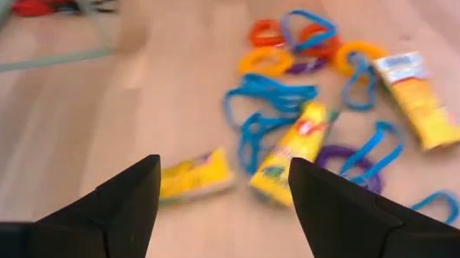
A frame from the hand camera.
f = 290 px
* **Up/down (gripper camera) from the tool axis to the yellow packet:** down
* **sideways alignment to the yellow packet (cm):** left by 1.3
* **gripper approach distance the yellow packet (cm):** 10.3
